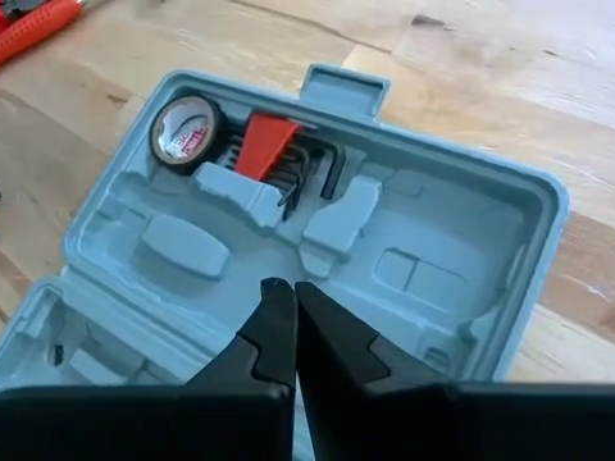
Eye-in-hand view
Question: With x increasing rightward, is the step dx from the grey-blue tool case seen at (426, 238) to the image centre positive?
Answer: no

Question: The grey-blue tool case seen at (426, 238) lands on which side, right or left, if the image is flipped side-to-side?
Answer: left

